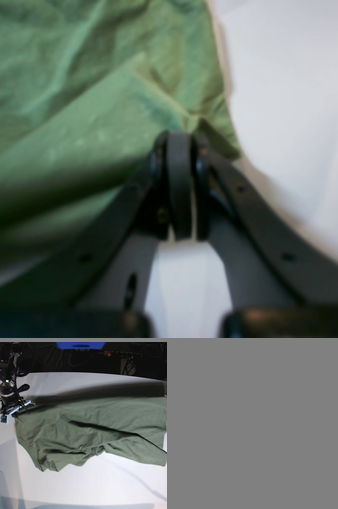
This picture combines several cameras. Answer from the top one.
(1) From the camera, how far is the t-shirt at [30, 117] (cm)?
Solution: About 18.2 centimeters
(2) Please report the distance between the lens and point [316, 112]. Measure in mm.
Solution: About 191 millimeters
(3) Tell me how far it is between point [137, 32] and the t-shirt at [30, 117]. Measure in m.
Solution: About 0.098 meters
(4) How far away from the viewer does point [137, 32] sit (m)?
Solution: About 0.193 meters
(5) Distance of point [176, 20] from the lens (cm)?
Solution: About 19.6 centimeters
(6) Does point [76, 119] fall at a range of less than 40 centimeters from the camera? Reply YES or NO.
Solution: YES
